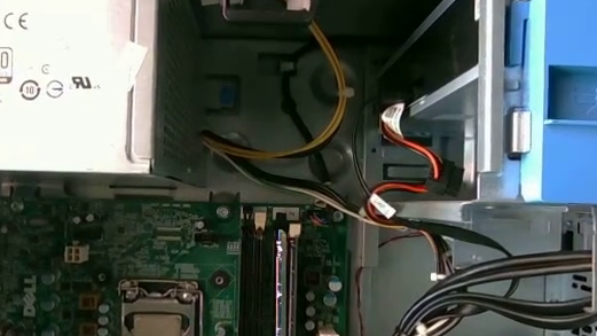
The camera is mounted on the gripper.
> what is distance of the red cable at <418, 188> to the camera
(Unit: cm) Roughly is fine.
Approximately 22 cm.
